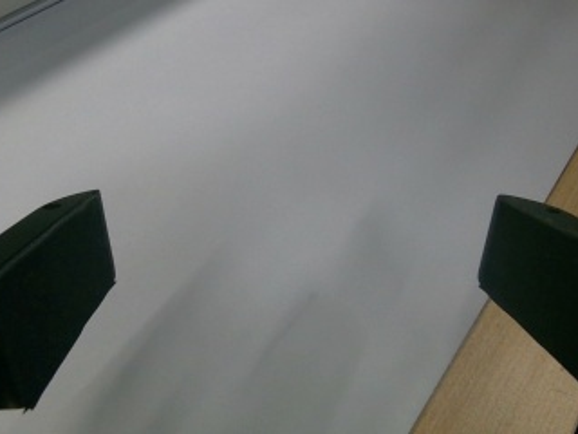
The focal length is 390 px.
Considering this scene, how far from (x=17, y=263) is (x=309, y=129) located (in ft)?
0.418

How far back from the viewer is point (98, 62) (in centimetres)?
17.7

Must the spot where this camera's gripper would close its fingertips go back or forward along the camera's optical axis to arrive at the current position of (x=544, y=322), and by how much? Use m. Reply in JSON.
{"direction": "back", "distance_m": 0.035}

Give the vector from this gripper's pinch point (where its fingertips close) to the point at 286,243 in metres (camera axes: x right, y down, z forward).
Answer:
(-0.005, 0.007, 0.028)

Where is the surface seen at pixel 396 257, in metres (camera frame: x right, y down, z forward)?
(0.038, 0.014, 0.141)

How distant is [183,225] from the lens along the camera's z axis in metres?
0.139

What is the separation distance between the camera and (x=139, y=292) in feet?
0.411

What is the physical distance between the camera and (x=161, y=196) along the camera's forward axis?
14.4 centimetres

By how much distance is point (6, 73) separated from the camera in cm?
16.8

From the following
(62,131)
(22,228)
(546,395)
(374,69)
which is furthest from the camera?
(374,69)

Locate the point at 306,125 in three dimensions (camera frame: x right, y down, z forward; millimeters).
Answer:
(7, -39, 169)

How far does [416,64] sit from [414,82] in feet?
0.045

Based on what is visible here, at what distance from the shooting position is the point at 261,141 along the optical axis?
0.532 feet

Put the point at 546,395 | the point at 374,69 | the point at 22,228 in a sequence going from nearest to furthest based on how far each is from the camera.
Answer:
the point at 22,228 < the point at 546,395 < the point at 374,69

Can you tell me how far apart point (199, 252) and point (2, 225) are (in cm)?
7.0

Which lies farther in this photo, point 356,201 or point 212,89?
point 212,89

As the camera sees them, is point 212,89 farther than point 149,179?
Yes

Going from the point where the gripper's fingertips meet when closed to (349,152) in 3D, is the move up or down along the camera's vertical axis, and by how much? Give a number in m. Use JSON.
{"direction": "up", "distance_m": 0.029}

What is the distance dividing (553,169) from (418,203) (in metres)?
0.066

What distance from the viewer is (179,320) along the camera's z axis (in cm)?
12.2

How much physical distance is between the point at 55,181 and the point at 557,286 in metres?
0.156

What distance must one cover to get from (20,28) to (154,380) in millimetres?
182

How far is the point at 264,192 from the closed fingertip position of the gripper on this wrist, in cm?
4.2

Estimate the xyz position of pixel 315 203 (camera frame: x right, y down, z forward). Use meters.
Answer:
(0.010, -0.005, 0.150)

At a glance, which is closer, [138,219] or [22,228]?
[22,228]

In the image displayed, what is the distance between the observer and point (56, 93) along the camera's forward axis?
16.5 cm

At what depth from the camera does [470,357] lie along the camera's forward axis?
0.416 ft
